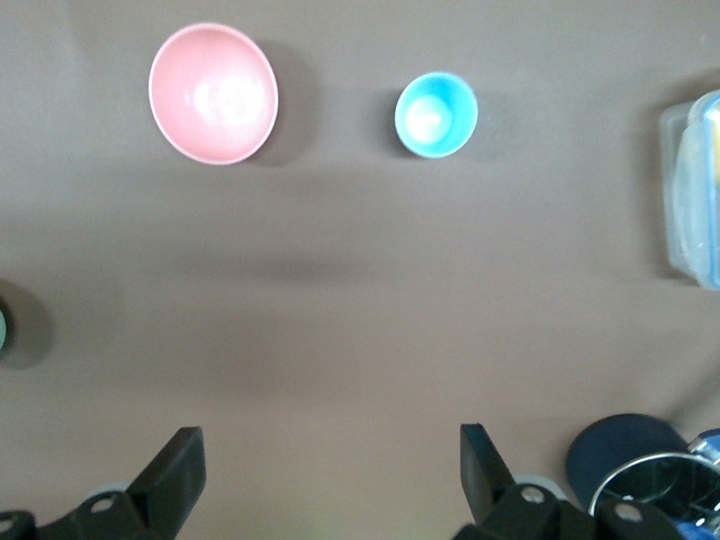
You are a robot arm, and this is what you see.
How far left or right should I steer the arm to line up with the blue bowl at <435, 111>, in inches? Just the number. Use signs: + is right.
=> 3.8
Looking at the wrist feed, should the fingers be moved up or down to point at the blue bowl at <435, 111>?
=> up
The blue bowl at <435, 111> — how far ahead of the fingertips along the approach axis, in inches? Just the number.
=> 13.5
